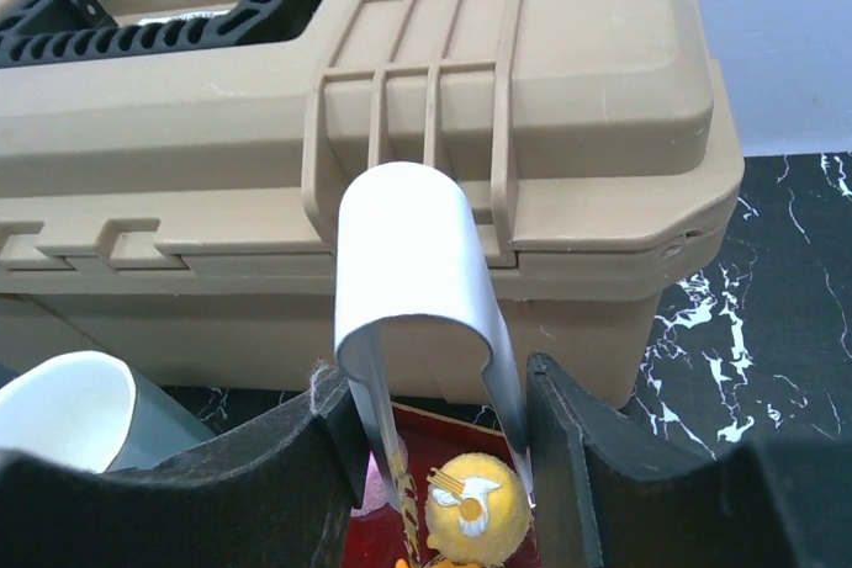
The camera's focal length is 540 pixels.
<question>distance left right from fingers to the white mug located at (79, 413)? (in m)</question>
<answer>left 0.175 m</answer>
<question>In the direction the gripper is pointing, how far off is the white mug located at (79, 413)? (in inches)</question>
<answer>1.4 in</answer>
